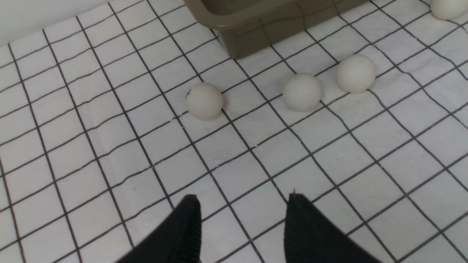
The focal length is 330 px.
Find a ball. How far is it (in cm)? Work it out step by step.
Position in the image: (203, 98)
Edge pixels: (187, 92), (221, 109)
Size in pixels = √((221 - 187)² + (109 - 92)²) = 38 px
Real size ≈ 3.9 cm
Distance from the camera = focal length × real size / size in pixels = 330 × 3.9 / 38 = 33.9 cm
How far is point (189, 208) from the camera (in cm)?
10.1
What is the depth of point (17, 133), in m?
0.376
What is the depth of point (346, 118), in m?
0.348
